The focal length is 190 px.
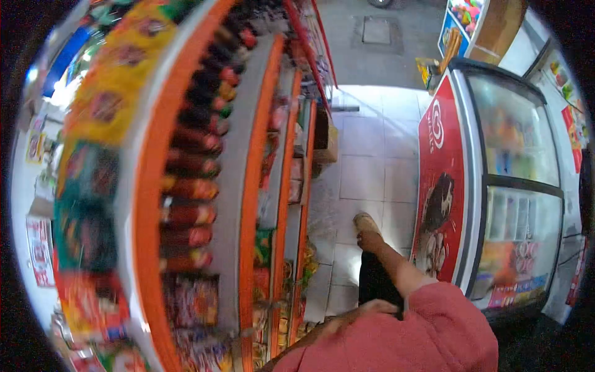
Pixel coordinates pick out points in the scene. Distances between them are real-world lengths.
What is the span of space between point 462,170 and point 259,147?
0.666m

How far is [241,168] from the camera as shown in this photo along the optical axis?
406mm

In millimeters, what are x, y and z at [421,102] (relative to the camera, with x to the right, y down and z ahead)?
(945, -704, 1174)

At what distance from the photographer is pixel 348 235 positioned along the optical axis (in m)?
1.211

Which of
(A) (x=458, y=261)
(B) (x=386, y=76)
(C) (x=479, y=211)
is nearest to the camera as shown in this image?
(C) (x=479, y=211)

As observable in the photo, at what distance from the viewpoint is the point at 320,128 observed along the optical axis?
932 millimetres

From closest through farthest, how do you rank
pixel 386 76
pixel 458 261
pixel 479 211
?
1. pixel 479 211
2. pixel 458 261
3. pixel 386 76

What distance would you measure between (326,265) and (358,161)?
2.371 ft

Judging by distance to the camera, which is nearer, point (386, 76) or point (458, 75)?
point (458, 75)

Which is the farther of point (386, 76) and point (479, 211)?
point (386, 76)

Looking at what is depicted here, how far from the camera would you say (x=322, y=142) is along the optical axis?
0.941 m

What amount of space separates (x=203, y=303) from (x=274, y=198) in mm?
367

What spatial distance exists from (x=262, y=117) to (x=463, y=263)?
0.725 metres

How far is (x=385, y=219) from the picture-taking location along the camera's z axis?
1167mm

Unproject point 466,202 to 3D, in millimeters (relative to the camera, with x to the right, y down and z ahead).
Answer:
(532, 35, 449)

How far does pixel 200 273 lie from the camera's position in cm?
36.1

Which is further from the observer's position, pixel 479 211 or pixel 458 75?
pixel 458 75

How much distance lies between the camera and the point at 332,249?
1.163 m

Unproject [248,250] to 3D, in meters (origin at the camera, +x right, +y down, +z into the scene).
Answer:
(-0.124, 0.136, 0.412)

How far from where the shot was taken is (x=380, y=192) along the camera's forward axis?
1.195 meters

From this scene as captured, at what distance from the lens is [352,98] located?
1296mm

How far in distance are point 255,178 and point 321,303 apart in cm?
110.8

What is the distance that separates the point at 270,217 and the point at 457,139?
2.441 ft
